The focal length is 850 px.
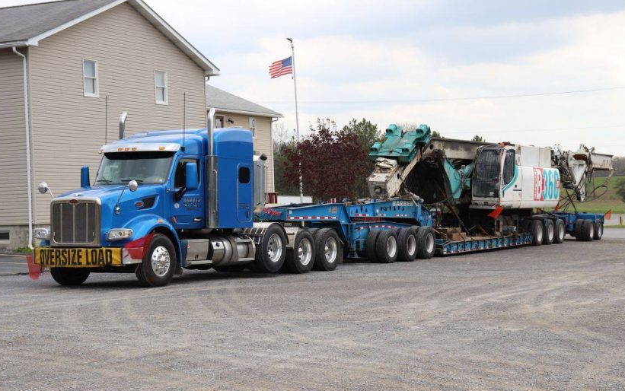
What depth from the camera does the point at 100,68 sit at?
30.3 m

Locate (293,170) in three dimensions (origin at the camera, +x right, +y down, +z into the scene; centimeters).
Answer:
(-91, -122, 4078)

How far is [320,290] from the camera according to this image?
15697mm

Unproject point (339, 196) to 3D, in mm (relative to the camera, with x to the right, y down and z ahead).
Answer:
(1222, 53, 39003)

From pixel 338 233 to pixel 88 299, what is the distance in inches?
365

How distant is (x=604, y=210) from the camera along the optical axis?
79.9 metres

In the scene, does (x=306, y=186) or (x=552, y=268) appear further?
(x=306, y=186)

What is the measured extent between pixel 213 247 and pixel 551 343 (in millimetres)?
9226

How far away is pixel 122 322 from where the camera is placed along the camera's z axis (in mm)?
11519

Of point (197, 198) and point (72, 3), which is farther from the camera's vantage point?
point (72, 3)

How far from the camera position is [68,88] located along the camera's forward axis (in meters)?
29.1

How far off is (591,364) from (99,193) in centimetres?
1006

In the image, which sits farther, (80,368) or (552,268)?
(552,268)

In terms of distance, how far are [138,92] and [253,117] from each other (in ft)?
50.6

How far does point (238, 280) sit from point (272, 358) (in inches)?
365

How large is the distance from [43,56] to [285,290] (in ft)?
53.5

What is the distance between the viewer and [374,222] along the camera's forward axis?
2375 cm

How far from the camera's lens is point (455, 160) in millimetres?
28343

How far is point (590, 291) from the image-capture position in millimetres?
15239

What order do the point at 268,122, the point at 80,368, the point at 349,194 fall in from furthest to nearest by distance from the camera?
the point at 268,122
the point at 349,194
the point at 80,368

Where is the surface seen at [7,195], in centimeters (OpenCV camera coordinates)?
(-1001, -1, 2793)

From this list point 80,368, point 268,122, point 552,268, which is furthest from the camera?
point 268,122

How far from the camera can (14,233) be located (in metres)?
27.8
